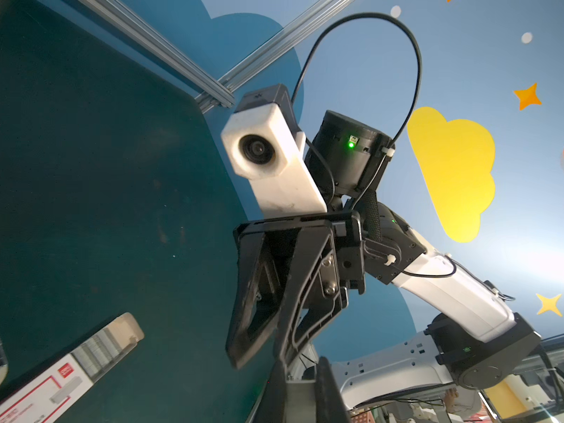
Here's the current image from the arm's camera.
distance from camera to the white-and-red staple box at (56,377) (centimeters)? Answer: It's roughly 22.9 cm from the lens.
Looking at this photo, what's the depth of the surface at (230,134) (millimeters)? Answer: I'd estimate 125 mm.
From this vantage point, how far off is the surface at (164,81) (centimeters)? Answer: It's roughly 59.9 cm from the lens.
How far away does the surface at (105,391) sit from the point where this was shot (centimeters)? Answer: That's 25.4 cm.
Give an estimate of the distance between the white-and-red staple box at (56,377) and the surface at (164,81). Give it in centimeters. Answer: Best guess: 57.1 cm.
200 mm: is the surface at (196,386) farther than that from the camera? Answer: Yes
